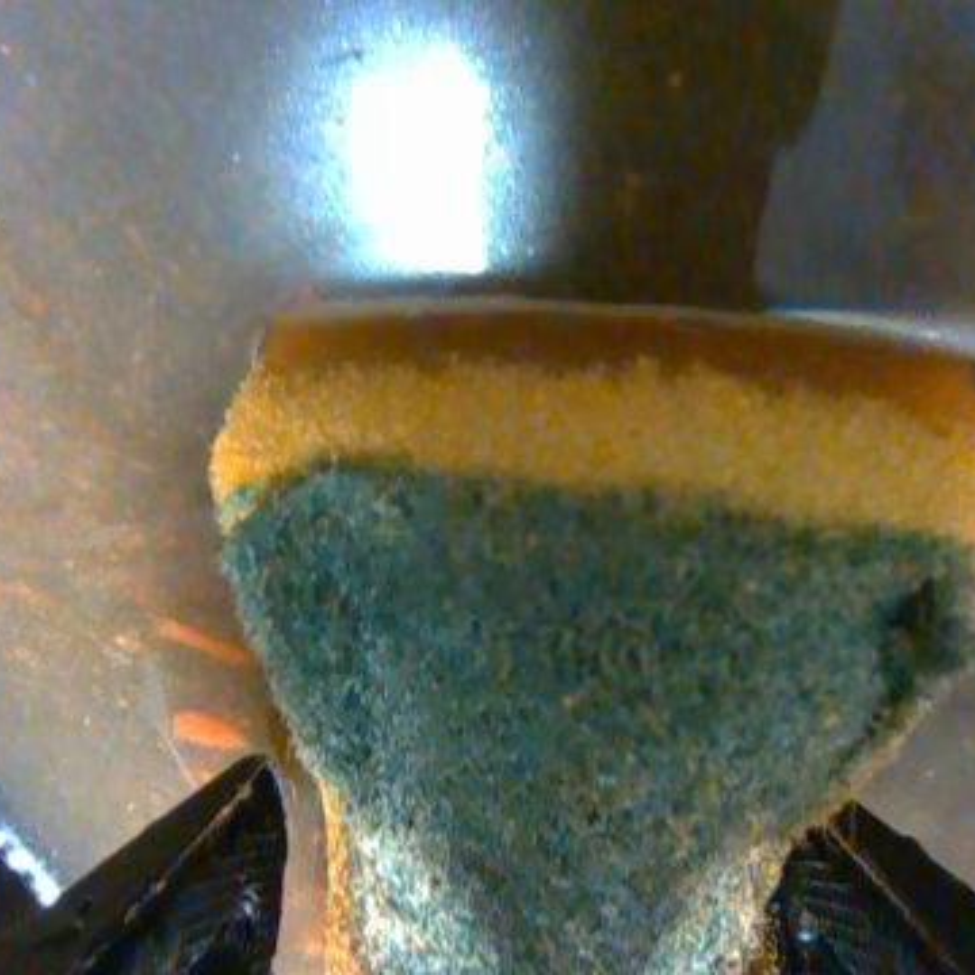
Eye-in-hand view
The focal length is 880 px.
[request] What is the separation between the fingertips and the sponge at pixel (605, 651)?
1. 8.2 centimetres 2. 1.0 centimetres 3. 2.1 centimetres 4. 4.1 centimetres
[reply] 4
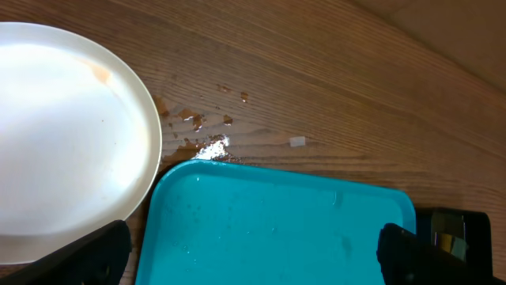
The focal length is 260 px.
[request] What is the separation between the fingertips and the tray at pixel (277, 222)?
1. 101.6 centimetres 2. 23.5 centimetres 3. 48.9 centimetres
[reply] 2
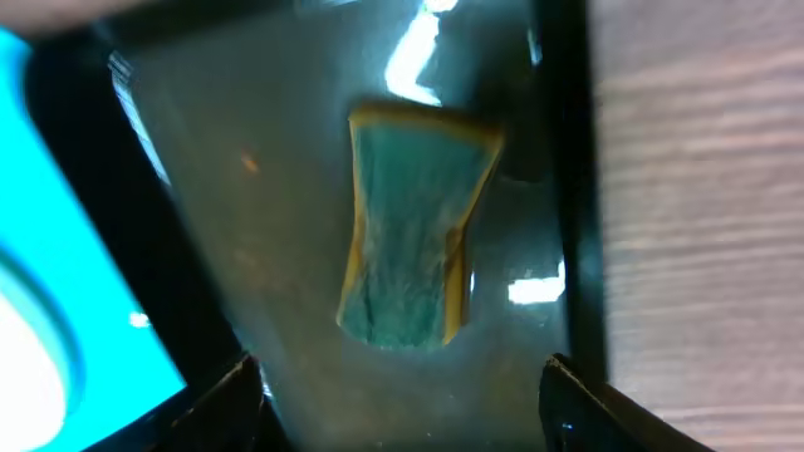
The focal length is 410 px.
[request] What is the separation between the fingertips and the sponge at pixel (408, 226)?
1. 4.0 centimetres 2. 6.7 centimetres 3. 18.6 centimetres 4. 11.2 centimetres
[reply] 2
